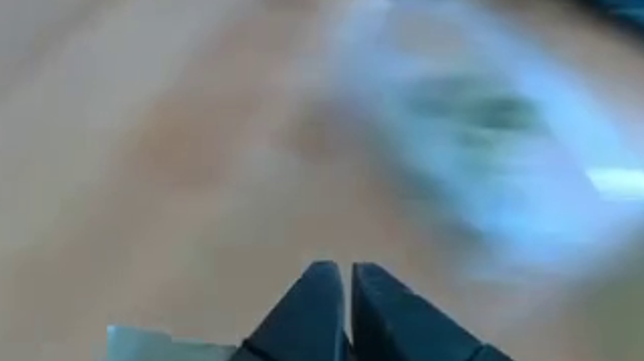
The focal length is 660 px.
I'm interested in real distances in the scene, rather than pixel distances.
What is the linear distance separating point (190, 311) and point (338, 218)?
7.8 centimetres

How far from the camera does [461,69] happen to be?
12.71 inches

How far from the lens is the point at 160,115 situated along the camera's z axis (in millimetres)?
271

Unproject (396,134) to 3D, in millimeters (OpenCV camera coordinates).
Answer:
(34, -22, 308)

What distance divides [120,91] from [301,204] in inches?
3.49

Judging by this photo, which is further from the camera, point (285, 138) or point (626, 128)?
point (626, 128)

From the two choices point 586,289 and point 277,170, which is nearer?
point 277,170

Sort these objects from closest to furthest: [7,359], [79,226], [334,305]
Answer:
[334,305], [7,359], [79,226]

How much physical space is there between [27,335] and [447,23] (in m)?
0.24

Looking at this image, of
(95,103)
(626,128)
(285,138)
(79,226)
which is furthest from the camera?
(626,128)

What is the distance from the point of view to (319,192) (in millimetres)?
278

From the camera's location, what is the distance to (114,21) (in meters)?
0.29

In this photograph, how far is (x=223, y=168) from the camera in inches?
10.48

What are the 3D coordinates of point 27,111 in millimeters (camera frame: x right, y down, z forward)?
(-113, -26, 247)

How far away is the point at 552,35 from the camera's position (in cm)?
44.2

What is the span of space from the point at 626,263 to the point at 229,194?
0.18 meters

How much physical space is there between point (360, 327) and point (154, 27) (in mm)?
242

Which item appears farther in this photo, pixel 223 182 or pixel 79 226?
pixel 223 182

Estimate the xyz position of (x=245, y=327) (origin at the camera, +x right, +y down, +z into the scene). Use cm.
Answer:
(-2.7, 5.1, 22.7)

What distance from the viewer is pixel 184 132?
271 mm

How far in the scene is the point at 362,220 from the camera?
27.8cm

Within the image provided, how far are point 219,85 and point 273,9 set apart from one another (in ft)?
0.23

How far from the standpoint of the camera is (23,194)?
0.739ft
